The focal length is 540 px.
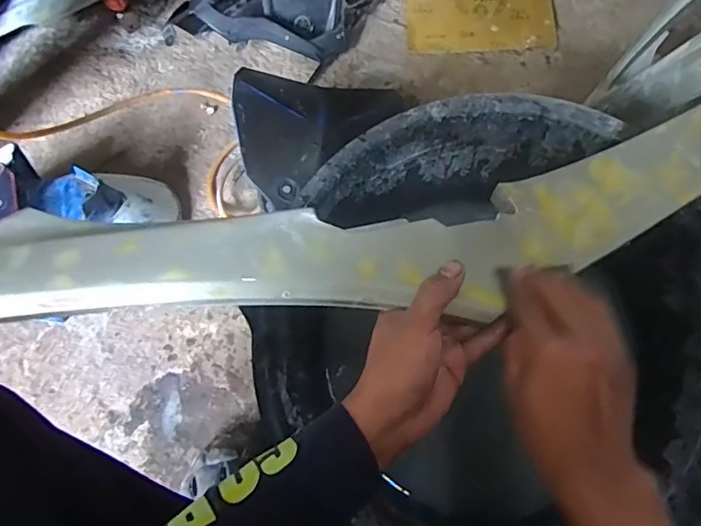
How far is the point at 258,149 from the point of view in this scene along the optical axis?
2.285ft

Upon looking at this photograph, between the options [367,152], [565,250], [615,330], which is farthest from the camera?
[367,152]

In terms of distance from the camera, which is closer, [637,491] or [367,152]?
[637,491]

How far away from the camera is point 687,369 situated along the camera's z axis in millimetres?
527

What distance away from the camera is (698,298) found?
520mm

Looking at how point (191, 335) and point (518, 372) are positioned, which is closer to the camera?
point (518, 372)

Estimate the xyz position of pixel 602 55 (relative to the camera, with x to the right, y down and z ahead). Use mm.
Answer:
(377, -311, 800)

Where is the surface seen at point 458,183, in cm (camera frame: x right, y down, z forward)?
(13.0, -9.6, 65.0)

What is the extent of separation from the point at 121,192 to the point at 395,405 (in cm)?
50.9

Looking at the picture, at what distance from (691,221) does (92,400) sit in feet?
2.328

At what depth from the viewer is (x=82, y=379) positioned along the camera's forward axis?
707 millimetres

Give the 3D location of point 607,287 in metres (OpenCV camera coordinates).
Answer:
(0.295, 0.028, 0.624)

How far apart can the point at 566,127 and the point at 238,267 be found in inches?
14.91

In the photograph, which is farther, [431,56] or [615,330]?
[431,56]

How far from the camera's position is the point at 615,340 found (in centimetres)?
35.1

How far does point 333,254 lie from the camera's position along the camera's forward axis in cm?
37.6

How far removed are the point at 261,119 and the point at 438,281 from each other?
42.2 centimetres

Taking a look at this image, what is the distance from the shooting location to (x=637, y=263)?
586 mm

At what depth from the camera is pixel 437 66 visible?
2.676 feet

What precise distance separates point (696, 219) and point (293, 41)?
578 millimetres

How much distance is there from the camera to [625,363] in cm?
33.9

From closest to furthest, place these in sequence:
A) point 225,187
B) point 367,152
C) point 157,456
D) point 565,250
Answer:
point 565,250 → point 367,152 → point 157,456 → point 225,187

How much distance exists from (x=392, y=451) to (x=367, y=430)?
0.027 metres
